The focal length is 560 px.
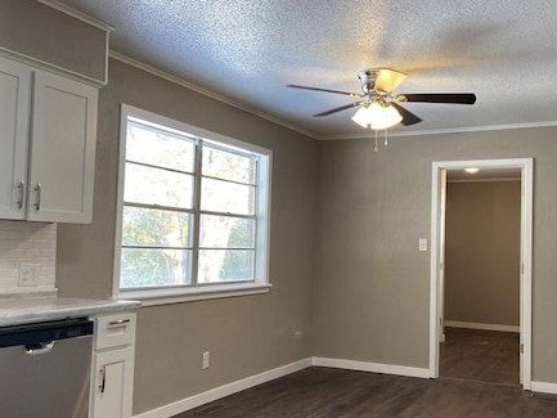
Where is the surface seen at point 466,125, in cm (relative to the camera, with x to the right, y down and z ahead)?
(179, -80, 524)

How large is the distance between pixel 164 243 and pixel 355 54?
195 cm

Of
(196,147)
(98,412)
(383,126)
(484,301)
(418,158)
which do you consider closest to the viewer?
(98,412)

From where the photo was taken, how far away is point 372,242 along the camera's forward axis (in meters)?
5.77

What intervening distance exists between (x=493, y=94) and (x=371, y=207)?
1962 millimetres

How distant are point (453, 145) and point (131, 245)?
10.5 ft

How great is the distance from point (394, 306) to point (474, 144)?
1.79 m

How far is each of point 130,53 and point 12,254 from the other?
4.73 ft

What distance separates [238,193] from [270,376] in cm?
171

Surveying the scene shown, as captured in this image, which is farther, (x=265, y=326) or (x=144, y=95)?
(x=265, y=326)

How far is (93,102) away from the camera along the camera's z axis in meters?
3.22

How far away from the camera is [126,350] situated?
2.98 metres

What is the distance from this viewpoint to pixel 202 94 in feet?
14.6

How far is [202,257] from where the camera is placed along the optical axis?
4587mm

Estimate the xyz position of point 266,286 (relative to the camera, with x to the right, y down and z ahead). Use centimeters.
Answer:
(-10, 71, 516)

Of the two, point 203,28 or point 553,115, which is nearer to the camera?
point 203,28

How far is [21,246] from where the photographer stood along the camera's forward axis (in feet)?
10.2

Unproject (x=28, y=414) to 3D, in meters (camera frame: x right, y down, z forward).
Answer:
(-1.06, 0.88, 2.48)

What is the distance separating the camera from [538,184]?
16.3 ft

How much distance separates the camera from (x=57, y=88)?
3008 millimetres

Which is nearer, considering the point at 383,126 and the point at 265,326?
the point at 383,126

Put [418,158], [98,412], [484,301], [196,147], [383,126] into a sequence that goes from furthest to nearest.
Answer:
[484,301]
[418,158]
[196,147]
[383,126]
[98,412]

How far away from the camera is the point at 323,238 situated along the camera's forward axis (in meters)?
6.03
